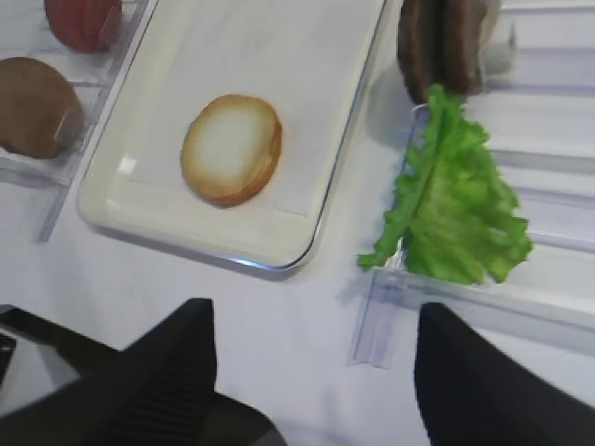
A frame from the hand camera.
Prompt: In 3D, how far are the fingertips from the frilly bright green lettuce leaf? Measure in inches. Answer in JSON.
Response: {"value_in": 6.1}

Prompt: In the left-right direction, how far is the shallow cream metal tray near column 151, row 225 from the fingers? Measure in inches. Answer in JSON. Use signs: + is left.
Response: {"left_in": 5.9}

Prompt: tcp to the shallow cream metal tray along the approach axis, how far
Measure in inches. Answer in JSON.
Response: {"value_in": 11.8}

